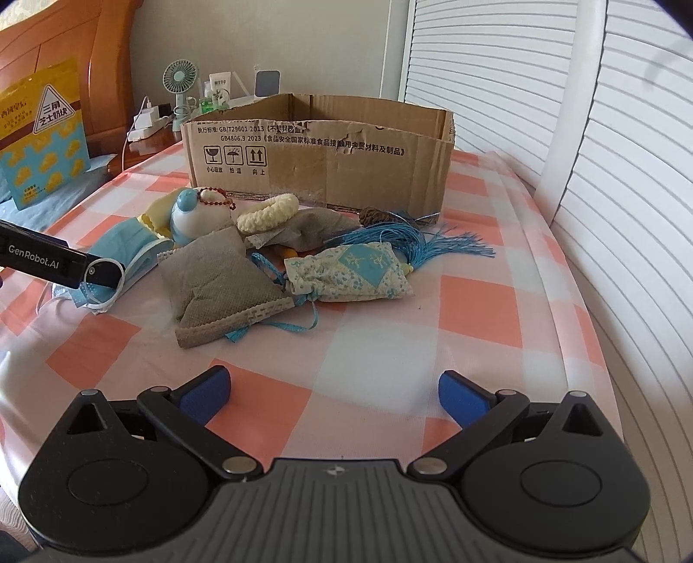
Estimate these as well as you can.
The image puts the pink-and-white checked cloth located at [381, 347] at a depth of 172mm.
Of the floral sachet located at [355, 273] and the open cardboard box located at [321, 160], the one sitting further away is the open cardboard box.
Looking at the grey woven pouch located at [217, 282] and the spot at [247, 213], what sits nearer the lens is the grey woven pouch located at [217, 282].
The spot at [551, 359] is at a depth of 164mm.
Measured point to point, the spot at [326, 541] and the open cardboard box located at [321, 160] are 263mm apart.
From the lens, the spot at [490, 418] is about 72mm away.
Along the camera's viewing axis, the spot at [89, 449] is 49mm out.
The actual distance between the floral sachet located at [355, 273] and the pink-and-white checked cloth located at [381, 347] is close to 45mm.
